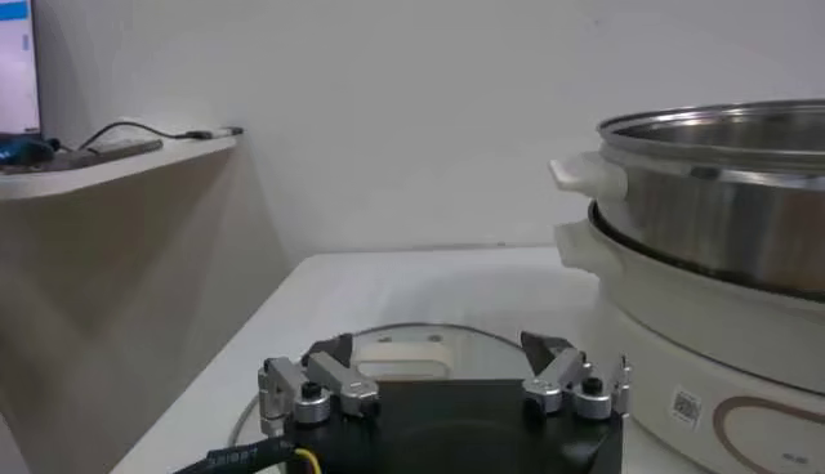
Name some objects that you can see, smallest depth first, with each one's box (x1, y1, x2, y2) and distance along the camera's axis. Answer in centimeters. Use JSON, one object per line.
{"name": "stainless steel steamer pot", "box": [550, 100, 825, 300], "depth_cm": 21.9}
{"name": "white electric cooker", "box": [556, 206, 825, 474], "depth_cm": 25.5}

